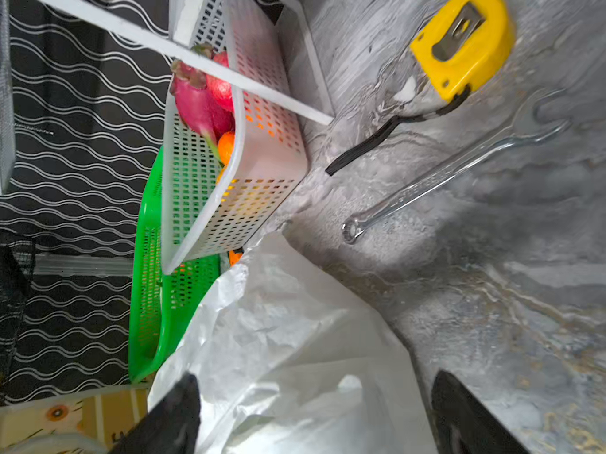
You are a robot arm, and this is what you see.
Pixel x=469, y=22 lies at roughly 7 in from the camera.
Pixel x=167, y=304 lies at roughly 17 in from the camera.
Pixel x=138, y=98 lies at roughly 22 in from the camera.
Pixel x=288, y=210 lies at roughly 15 in from the camera.
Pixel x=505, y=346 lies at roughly 6 in from the camera.
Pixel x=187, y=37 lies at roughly 9 in from the camera.
